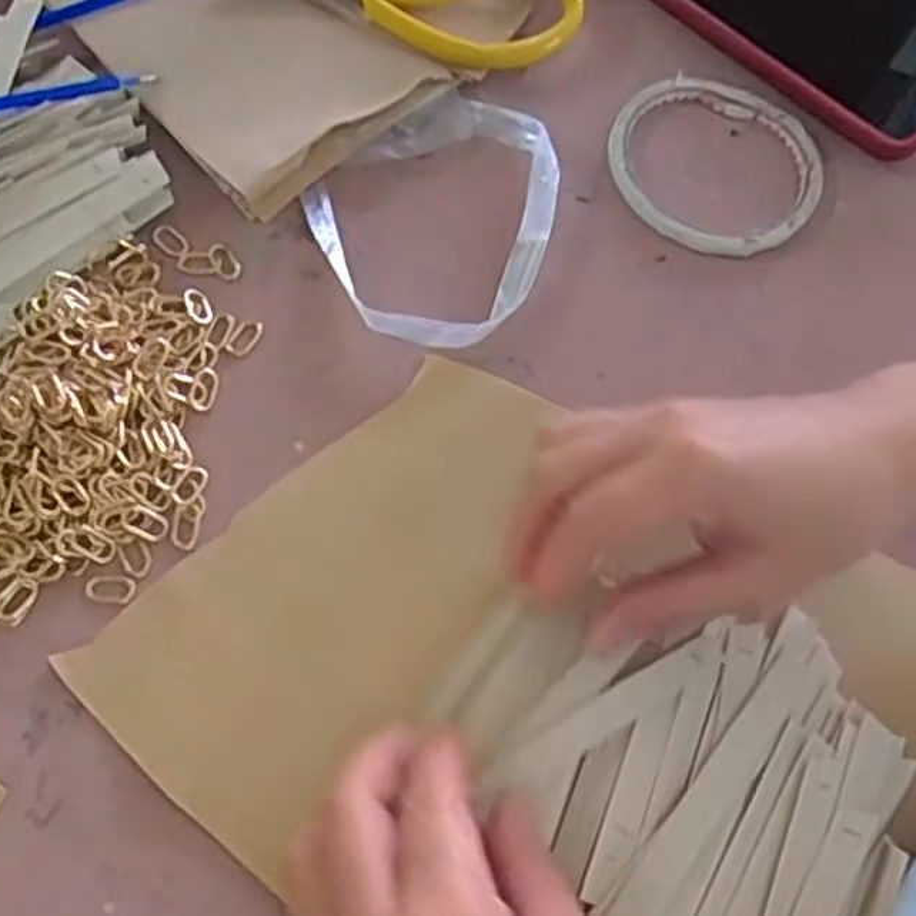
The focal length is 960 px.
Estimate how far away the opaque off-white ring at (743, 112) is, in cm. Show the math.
Opposite edges: (607, 161), (822, 163)
Physical size ≈ 9.6 cm
Size in pixels = √((822 − 607)² + (163 − 161)²) = 215 px
Depth = focal length × physical size ÷ size in pixels = 960 × 9.6 ÷ 215 = 42.9 cm
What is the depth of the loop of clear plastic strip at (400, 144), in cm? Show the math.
Opposite edges: (349, 300), (554, 149)
Physical size ≈ 10.8 cm
Size in pixels = √((554 − 349)² + (300 − 149)²) = 255 px
Depth = focal length × physical size ÷ size in pixels = 960 × 10.8 ÷ 255 = 40.7 cm
